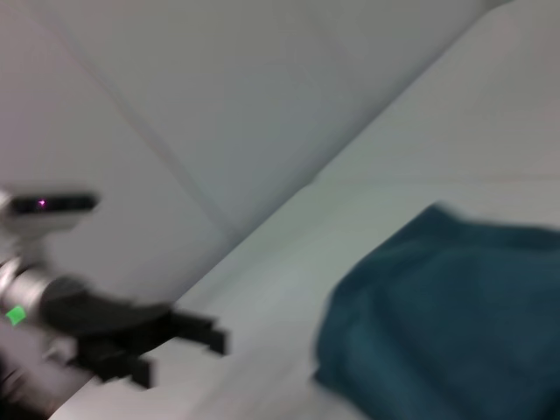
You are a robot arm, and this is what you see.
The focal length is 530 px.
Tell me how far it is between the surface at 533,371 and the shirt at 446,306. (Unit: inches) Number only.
4.3
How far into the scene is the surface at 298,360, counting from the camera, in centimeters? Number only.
53.6
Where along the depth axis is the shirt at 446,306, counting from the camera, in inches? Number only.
18.2
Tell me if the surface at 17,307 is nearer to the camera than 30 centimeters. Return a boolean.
false
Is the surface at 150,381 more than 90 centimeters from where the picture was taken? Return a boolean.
false
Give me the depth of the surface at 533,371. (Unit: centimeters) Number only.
35.8
